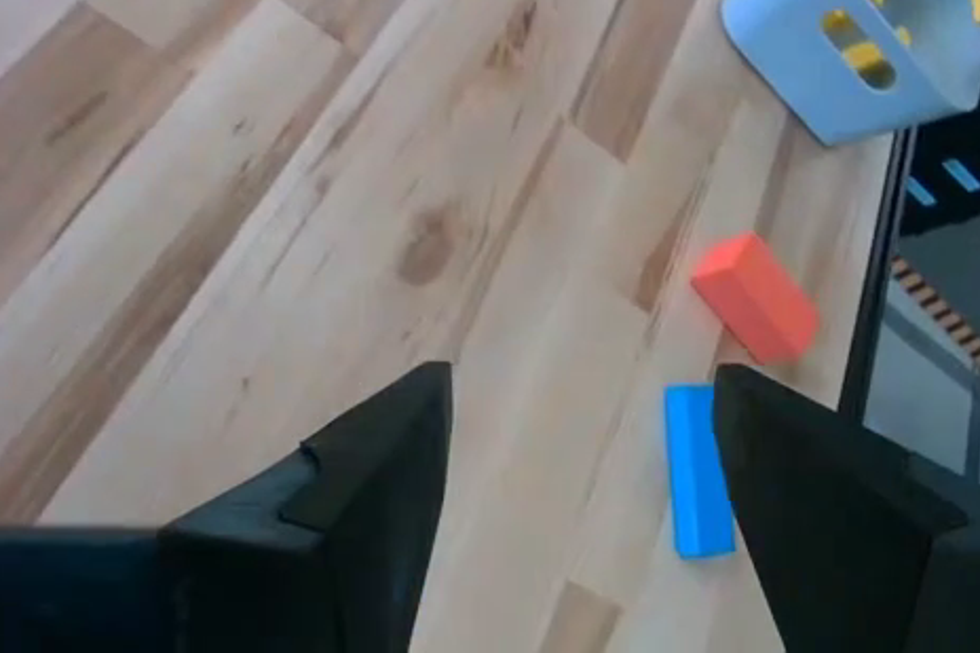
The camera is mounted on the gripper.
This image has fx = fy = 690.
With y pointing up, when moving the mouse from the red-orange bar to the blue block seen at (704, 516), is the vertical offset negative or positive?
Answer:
negative
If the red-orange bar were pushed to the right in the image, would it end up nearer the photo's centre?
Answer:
no
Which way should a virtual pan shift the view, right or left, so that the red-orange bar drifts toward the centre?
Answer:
right
